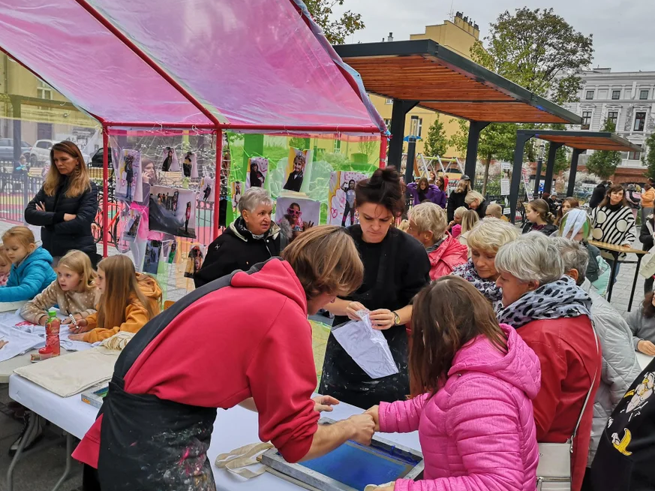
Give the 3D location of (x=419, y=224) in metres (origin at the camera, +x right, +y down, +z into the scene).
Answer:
(0.74, -0.17, 3.86)

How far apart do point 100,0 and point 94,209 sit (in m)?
1.96

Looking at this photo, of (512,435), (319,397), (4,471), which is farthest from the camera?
(4,471)

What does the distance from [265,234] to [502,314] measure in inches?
78.7

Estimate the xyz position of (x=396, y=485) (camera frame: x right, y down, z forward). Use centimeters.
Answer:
(18, 64, 129)

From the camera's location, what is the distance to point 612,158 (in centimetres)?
4949

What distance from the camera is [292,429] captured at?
1.32 m

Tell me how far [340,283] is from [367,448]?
75 centimetres

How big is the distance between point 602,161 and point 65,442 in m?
55.4

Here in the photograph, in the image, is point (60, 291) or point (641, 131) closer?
point (60, 291)

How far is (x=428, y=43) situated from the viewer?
3982mm

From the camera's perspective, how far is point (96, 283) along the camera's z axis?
3.65 m

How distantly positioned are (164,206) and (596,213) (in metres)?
6.03

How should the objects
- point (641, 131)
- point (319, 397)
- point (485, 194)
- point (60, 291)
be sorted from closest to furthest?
point (319, 397) → point (60, 291) → point (485, 194) → point (641, 131)

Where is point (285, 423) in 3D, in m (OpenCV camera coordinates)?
(-0.11, 0.48, 1.31)

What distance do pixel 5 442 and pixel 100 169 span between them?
10166 mm

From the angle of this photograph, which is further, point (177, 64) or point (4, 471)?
point (177, 64)

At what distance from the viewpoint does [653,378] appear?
1284mm

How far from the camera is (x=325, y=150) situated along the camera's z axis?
4.04m

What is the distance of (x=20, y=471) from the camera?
9.67ft

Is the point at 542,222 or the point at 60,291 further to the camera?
the point at 542,222

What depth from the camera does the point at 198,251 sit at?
15.3 feet

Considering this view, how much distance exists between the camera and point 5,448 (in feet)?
10.4
